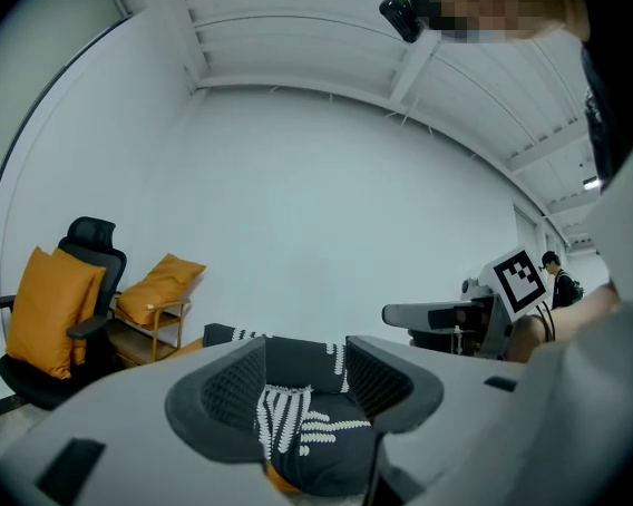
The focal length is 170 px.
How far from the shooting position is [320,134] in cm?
122.8

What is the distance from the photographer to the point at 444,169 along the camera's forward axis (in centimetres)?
137.9

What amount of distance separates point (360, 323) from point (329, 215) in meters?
0.751

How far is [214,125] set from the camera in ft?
3.660

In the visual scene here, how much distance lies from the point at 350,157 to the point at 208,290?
4.629ft

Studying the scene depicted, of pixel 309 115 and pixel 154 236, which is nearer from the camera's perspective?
pixel 154 236

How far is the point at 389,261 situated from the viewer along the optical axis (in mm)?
1142

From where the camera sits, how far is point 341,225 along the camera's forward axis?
113.0 centimetres

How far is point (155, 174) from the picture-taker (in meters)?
0.973

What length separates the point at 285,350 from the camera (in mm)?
899

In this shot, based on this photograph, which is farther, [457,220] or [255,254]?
[457,220]

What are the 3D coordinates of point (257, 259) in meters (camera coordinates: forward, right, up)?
(1.020, -0.368, -0.038)

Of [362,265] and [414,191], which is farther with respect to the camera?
[414,191]

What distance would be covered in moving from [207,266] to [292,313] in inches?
24.75

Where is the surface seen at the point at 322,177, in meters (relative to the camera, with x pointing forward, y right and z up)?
(1.166, 0.049, 0.545)

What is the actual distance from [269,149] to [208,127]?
64.5cm

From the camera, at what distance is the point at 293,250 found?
1060 mm

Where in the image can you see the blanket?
(304, 440)
